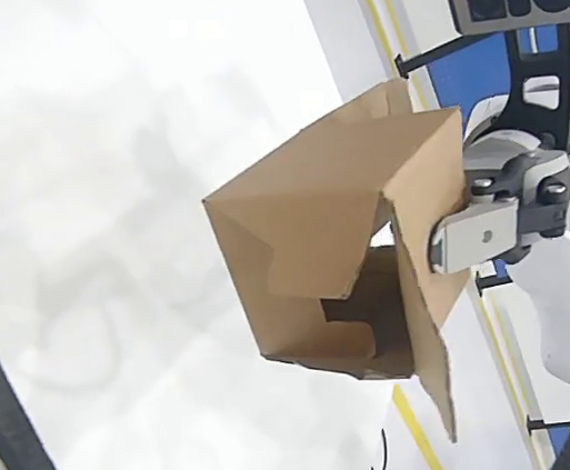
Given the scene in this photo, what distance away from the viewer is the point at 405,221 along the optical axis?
0.19m

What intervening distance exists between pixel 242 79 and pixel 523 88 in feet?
0.97

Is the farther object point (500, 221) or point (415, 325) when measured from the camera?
point (500, 221)

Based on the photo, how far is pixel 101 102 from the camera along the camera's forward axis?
38.5 centimetres

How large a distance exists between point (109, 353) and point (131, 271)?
0.06 m

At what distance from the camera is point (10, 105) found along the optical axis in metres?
0.32

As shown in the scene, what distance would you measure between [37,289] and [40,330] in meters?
0.02

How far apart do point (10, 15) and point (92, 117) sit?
2.68 inches

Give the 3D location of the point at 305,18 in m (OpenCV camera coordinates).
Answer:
(0.025, -0.257, 0.715)

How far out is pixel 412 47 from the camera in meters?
3.20

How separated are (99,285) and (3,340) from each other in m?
0.07

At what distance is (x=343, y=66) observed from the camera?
2.57 metres

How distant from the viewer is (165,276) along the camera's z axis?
15.24 inches

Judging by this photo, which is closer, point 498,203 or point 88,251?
point 498,203

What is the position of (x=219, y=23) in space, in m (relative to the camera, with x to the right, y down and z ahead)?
(-0.059, -0.188, 0.542)

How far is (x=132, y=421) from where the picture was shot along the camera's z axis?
0.32 m

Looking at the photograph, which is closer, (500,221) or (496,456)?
(500,221)

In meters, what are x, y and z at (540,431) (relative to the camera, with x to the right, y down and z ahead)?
(1.974, 1.470, 3.768)

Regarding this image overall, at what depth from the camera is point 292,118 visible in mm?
625

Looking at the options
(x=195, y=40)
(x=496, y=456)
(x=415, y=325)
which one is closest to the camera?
(x=415, y=325)

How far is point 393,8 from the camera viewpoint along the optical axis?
314.9 cm

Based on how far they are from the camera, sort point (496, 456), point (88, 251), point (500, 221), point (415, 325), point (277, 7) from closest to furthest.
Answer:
1. point (415, 325)
2. point (500, 221)
3. point (88, 251)
4. point (277, 7)
5. point (496, 456)

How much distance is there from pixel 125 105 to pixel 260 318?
0.754ft
